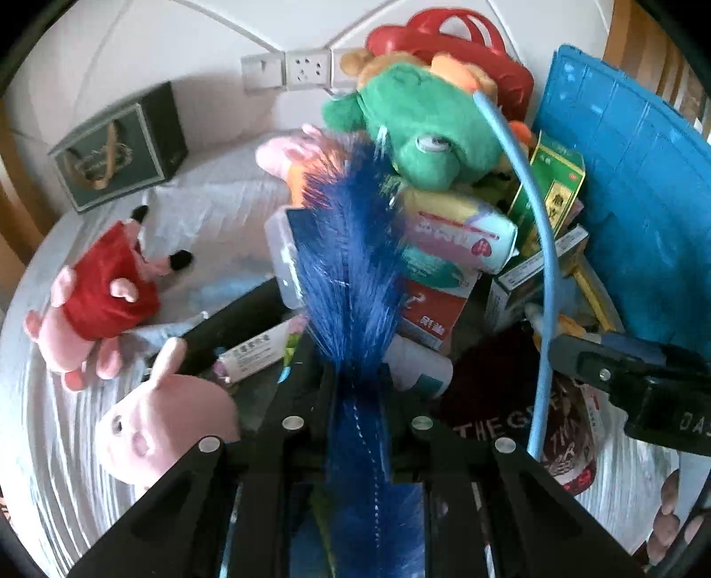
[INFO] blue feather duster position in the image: x=351, y=276
